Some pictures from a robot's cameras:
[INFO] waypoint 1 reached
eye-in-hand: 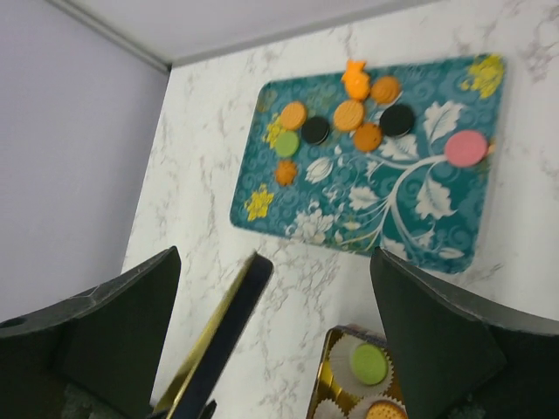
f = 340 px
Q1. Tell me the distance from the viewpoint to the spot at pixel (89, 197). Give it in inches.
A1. 30.9 in

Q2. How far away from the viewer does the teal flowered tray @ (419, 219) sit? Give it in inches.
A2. 16.5 in

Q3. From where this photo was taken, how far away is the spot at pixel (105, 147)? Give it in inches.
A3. 31.5 in

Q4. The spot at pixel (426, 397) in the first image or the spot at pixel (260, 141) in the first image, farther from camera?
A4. the spot at pixel (260, 141) in the first image

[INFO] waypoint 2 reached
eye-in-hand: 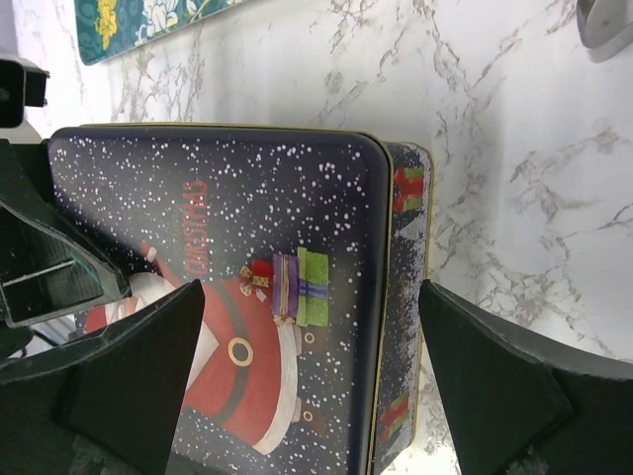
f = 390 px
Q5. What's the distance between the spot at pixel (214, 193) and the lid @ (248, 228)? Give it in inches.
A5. 0.8 in

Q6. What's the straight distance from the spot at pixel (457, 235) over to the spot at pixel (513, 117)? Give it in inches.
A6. 2.2 in

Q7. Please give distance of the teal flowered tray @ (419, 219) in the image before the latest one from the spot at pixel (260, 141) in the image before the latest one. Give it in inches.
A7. 12.0 in

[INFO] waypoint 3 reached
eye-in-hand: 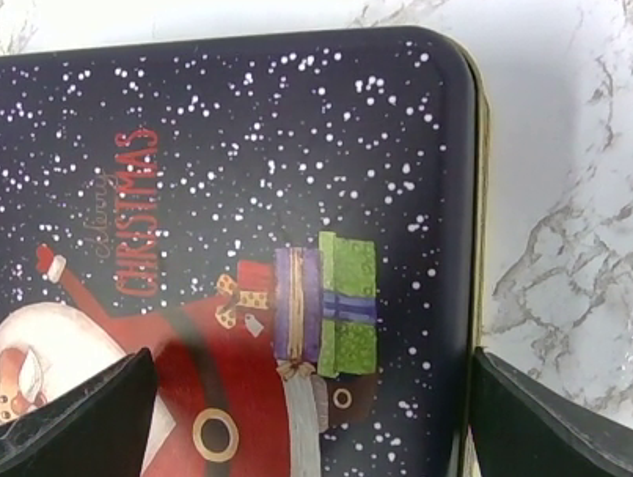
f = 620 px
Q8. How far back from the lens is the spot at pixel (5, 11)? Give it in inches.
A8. 9.5 in

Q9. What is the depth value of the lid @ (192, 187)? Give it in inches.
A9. 5.7 in

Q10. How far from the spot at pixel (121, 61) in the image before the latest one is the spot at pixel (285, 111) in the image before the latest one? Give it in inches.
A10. 9.8 in

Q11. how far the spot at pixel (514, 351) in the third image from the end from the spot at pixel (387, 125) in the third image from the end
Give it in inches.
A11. 17.1 in

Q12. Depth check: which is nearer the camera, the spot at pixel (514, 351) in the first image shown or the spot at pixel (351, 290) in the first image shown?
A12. the spot at pixel (514, 351) in the first image shown

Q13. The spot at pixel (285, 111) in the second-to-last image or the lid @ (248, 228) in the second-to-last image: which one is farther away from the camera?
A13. the spot at pixel (285, 111) in the second-to-last image

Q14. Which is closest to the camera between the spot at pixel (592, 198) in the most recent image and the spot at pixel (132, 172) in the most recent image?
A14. the spot at pixel (132, 172) in the most recent image

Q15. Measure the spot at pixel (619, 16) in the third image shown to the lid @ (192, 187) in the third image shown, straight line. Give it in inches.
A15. 4.8 in

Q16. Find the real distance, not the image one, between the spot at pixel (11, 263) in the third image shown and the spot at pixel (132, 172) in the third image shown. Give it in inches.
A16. 1.9 in

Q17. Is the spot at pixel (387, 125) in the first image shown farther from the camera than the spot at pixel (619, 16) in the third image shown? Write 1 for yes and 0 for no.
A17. 1

